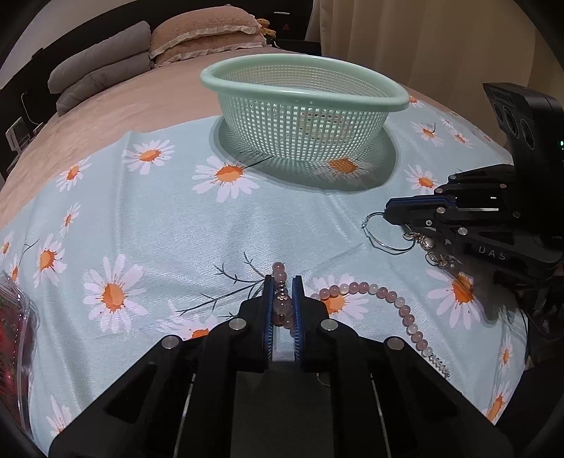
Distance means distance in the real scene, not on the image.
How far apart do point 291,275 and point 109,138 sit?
313mm

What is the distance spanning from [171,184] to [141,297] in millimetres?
96

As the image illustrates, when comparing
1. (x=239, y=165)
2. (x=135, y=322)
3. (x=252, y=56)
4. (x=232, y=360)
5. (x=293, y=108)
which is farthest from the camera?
(x=252, y=56)

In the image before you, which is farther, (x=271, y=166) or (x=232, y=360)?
(x=271, y=166)

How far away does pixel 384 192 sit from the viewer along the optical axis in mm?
178

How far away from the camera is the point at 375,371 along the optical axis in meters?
0.062

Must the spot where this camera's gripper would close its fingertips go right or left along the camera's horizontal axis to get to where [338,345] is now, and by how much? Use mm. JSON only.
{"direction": "right", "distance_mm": 20}

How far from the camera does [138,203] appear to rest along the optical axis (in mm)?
148

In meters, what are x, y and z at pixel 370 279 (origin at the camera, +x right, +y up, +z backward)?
(0.055, -0.031, -0.124)

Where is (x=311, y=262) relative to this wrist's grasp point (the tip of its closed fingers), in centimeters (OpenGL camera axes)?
(1.9, 1.5, 0.0)

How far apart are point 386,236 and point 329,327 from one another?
9.7 centimetres

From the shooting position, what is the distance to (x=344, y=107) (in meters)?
0.117

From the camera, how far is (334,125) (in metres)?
0.137

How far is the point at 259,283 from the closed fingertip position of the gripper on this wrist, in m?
0.017

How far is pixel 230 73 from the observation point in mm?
200

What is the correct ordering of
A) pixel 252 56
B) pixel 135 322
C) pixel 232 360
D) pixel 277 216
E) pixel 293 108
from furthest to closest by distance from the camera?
pixel 252 56, pixel 277 216, pixel 293 108, pixel 135 322, pixel 232 360

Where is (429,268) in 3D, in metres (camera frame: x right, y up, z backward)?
(0.104, -0.028, -0.126)

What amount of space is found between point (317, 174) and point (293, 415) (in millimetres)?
175

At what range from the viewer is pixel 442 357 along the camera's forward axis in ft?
0.285

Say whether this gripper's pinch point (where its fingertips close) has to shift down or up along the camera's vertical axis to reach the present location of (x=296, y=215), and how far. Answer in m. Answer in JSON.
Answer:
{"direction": "up", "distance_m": 0.045}

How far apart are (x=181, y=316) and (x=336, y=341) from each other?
0.273 ft

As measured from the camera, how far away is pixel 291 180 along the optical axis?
0.173 metres

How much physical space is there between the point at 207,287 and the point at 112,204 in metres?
0.121

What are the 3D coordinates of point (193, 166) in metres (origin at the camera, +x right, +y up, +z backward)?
(-0.078, 0.056, -0.177)

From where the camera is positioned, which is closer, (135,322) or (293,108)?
(135,322)

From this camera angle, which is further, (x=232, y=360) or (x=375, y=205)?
(x=375, y=205)

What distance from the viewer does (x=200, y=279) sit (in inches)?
4.64
